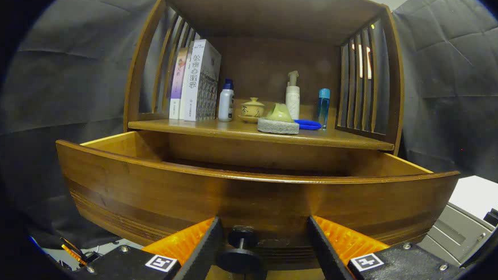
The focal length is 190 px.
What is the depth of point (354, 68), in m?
0.483
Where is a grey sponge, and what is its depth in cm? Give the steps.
Location: (272, 126)
Endpoints: (257, 124), (298, 130)
Size in pixels = sqrt((298 - 257)^2 + (130 - 124)^2) = 41 px
True size ≈ 7.4 cm
Distance = focal length * true size / size in pixels = 190 * 7.4 / 41 = 34.3 cm
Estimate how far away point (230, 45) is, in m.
0.594
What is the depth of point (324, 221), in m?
0.126
